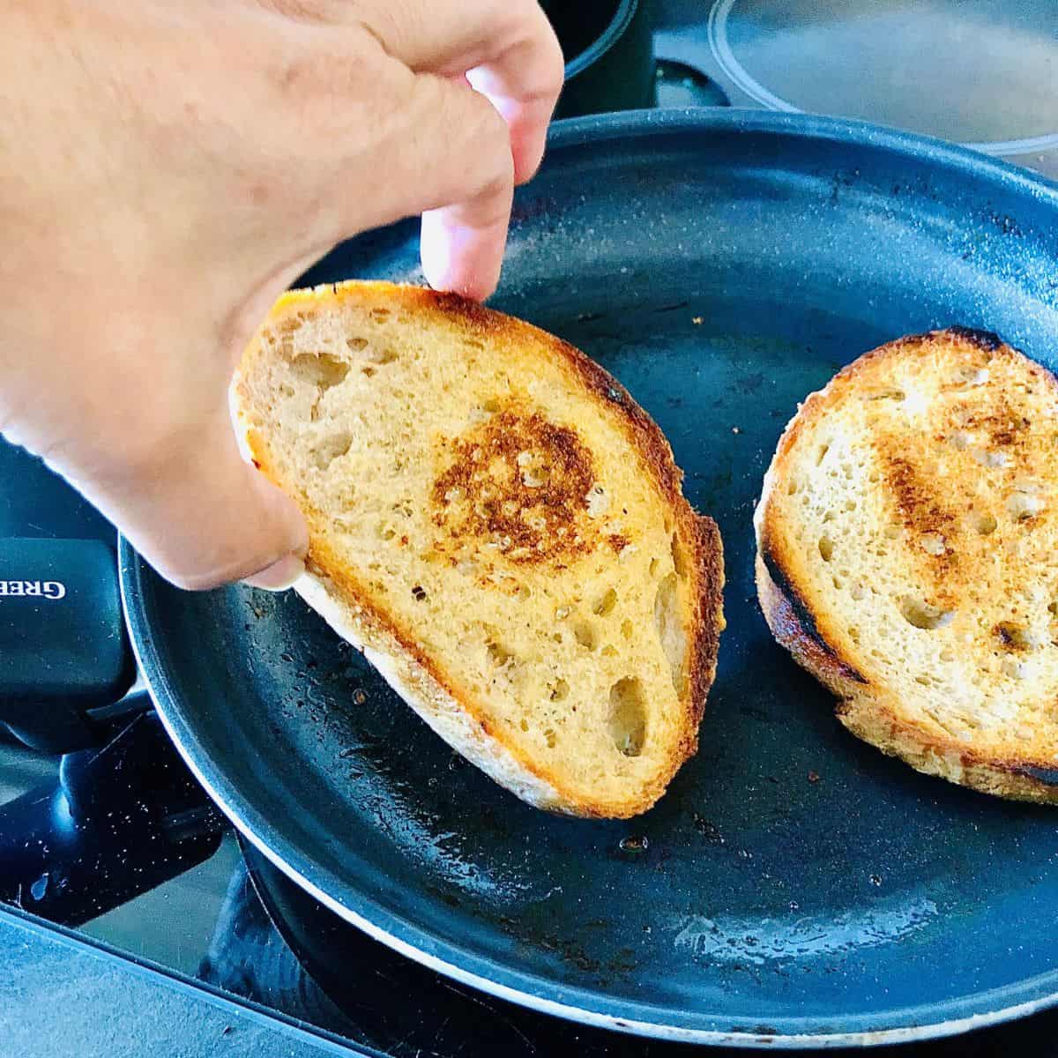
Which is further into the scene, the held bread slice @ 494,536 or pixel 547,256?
Pixel 547,256
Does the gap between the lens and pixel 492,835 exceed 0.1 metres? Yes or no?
Yes
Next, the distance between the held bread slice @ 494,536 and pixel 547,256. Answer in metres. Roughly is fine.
Approx. 0.10 metres
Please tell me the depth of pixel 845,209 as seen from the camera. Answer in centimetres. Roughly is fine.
Approx. 37 centimetres
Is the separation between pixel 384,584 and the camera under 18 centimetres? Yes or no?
No
